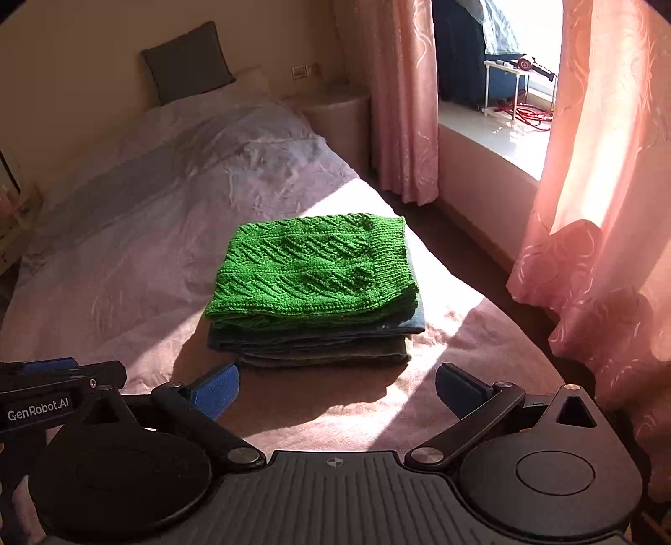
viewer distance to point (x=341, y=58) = 58.0 in
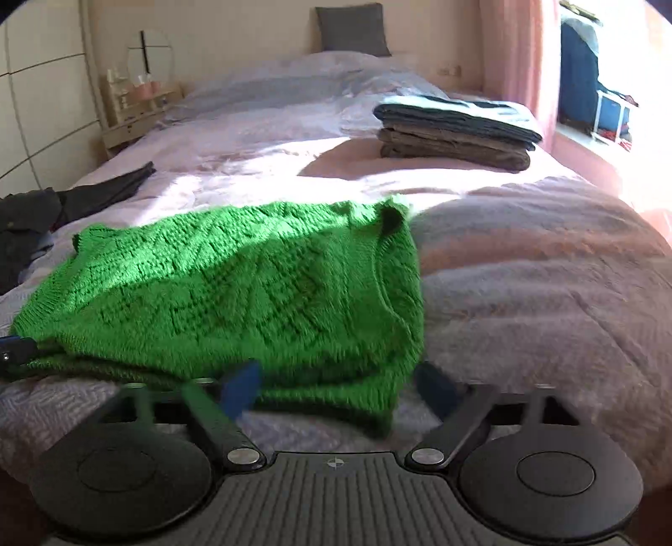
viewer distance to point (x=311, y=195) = 17.2 in
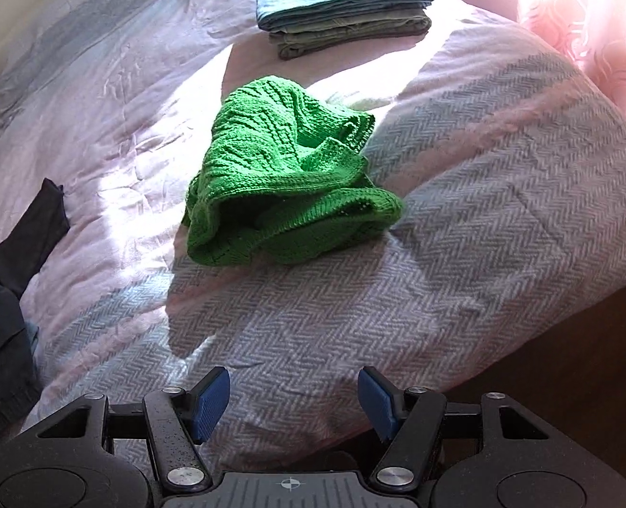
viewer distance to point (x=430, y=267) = 14.5 in
